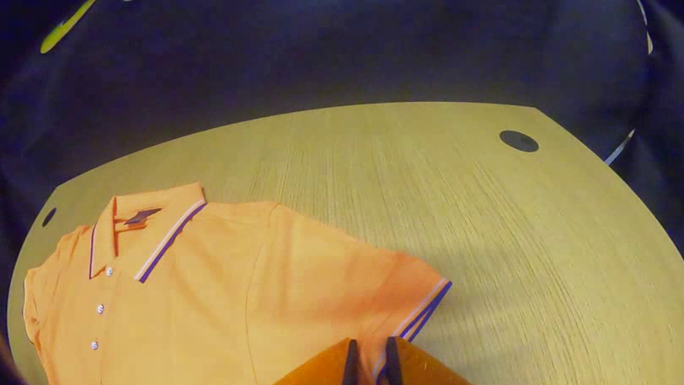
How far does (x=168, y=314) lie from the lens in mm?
155

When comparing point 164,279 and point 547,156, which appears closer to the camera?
point 164,279

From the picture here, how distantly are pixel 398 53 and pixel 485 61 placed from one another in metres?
0.144

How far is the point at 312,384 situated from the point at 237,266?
4.83 inches

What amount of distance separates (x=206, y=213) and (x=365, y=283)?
167mm

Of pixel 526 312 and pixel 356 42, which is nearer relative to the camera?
pixel 526 312

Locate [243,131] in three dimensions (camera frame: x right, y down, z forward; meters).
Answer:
(-0.149, -0.107, 0.381)

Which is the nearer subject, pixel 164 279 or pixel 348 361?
pixel 348 361

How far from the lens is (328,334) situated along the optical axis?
0.139 metres

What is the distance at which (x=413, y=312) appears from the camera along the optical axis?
13.4 cm

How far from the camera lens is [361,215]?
0.205 meters

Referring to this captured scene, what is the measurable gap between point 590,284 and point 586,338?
1.97 inches

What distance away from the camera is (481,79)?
14.57 inches

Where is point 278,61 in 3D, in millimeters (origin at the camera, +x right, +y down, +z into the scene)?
(-98, -223, 353)

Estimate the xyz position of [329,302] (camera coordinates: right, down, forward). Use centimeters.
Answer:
(-0.9, 7.7, 15.5)

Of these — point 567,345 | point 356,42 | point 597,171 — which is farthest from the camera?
point 356,42

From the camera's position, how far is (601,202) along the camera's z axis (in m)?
0.183

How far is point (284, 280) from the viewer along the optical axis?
0.173 meters

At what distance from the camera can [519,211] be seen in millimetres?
190

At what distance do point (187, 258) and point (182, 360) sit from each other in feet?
0.309

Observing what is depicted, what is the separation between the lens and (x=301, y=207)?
22.1 centimetres

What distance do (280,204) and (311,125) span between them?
17.4 centimetres

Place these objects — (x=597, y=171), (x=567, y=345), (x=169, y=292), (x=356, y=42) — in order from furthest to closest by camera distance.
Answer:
(x=356, y=42) > (x=597, y=171) > (x=169, y=292) > (x=567, y=345)
